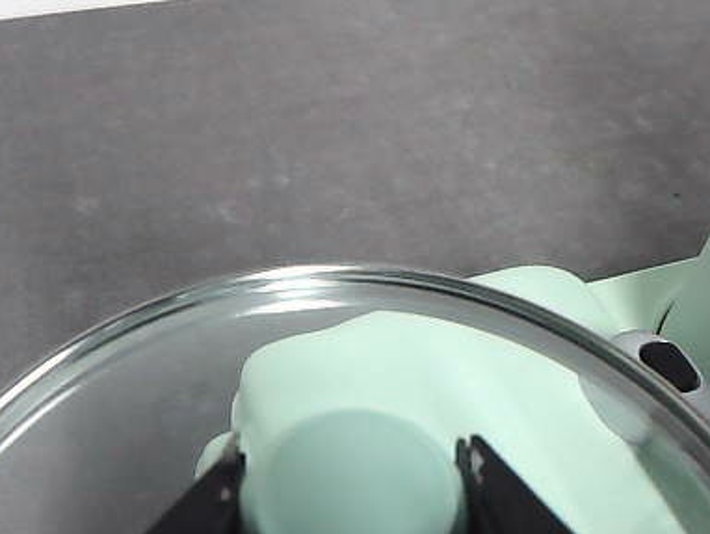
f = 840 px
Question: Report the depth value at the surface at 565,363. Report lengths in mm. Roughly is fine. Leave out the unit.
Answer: 181

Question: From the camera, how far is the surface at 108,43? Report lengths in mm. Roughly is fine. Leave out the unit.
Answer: 601

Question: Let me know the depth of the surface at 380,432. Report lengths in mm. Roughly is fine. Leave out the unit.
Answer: 113

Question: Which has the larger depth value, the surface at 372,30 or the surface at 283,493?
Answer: surface at 372,30

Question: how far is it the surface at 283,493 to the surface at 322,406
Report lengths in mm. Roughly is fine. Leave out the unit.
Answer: 13

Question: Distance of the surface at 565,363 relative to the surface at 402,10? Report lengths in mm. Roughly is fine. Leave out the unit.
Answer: 531

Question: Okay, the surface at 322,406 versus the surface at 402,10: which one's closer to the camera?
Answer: surface at 322,406

